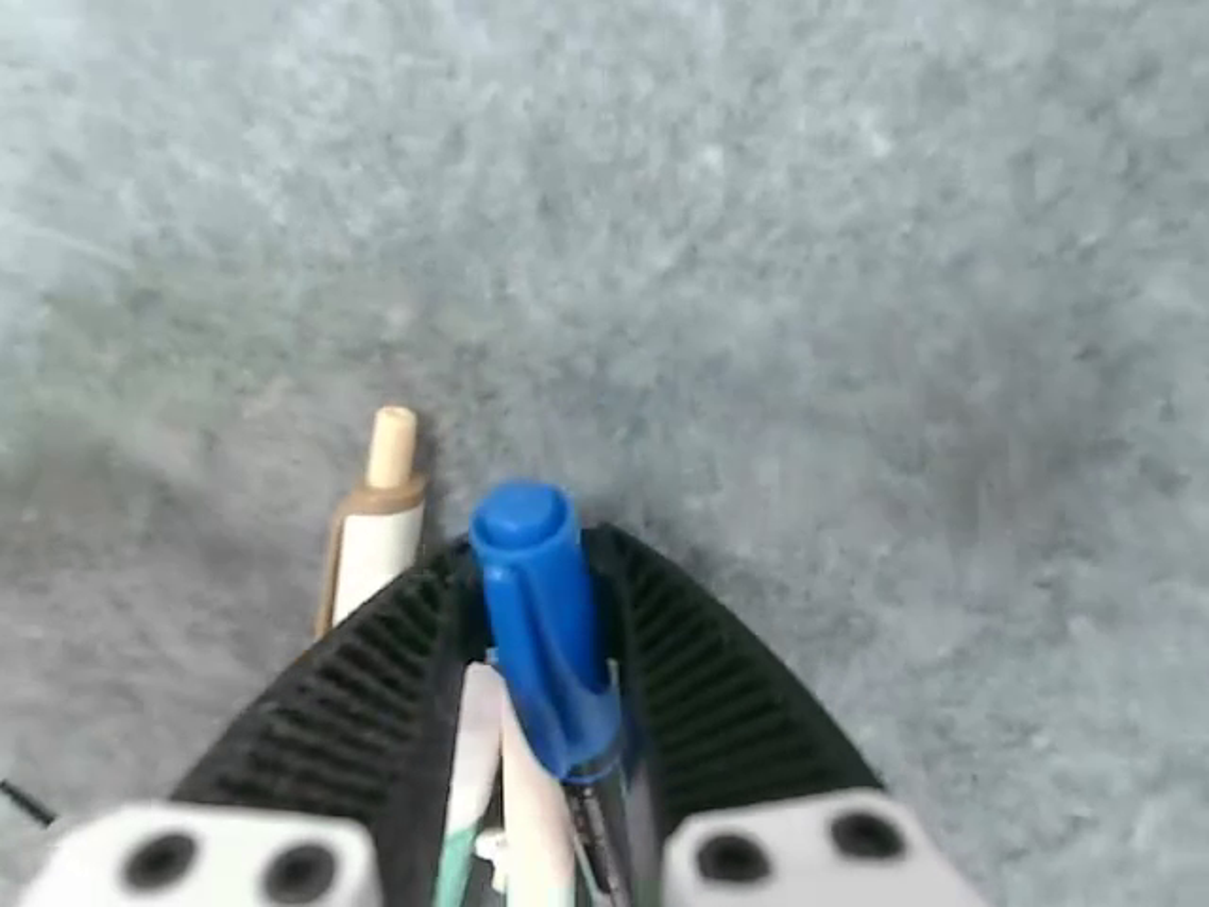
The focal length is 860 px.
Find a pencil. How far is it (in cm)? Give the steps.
Position in the image: (369, 530)
Endpoints: (335, 516), (421, 529)
Size in pixels = √((421 - 335)² + (529 - 516)²) = 87 px
Physical size ≈ 1.3 cm
Depth = focal length · physical size / size in pixels = 860 · 1.3 / 87 = 12.9 cm
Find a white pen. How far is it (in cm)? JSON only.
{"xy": [475, 745], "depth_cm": 12.9}
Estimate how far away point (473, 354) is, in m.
0.120
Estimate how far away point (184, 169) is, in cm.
11.3
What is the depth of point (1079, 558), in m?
0.127
